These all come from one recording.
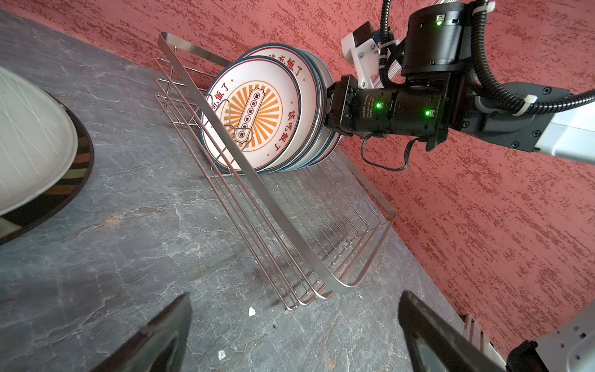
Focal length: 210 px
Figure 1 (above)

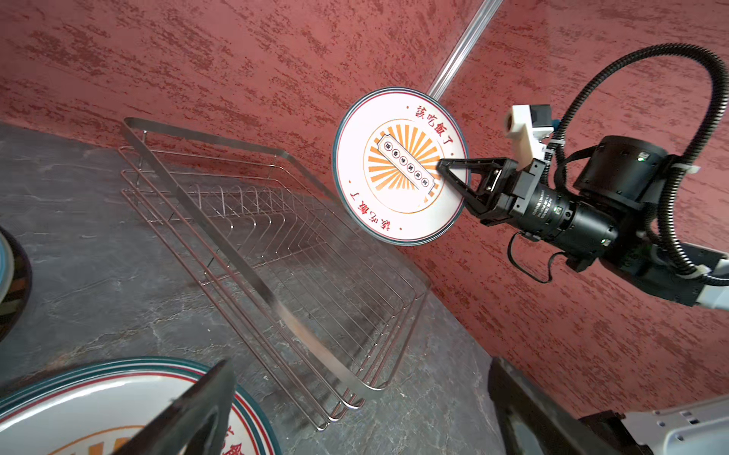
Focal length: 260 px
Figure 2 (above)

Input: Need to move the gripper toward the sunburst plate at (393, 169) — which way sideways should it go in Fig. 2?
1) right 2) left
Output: 1
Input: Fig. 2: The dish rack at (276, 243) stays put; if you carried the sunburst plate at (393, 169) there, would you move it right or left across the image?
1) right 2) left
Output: 2
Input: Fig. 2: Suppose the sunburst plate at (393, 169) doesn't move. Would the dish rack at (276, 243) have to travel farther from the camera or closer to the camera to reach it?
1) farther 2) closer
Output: 2
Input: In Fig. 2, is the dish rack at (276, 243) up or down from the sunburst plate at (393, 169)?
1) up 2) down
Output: 2
